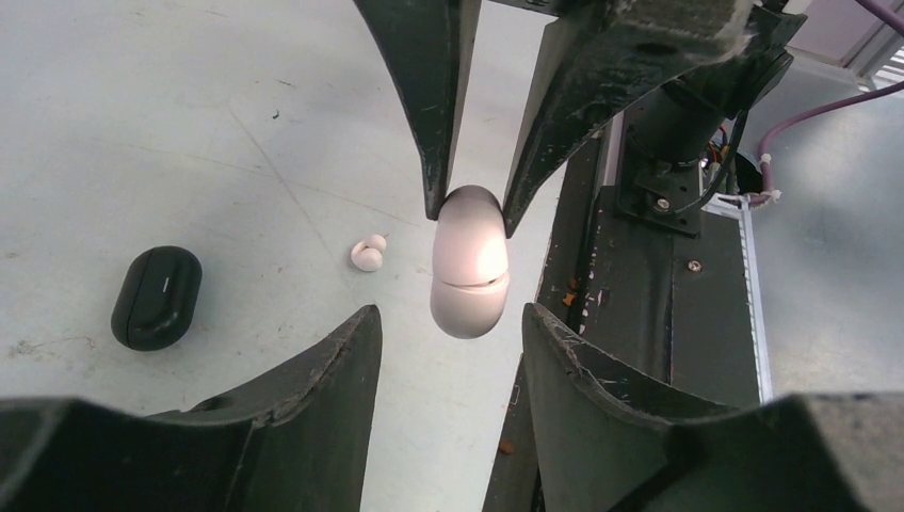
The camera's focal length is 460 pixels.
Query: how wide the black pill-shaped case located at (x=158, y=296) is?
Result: 4.1 cm
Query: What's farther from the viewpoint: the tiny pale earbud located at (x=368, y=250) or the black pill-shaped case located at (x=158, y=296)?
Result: the tiny pale earbud
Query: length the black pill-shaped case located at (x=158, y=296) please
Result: 6.4 cm
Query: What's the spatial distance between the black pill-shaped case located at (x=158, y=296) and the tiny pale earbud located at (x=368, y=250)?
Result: 12.4 cm
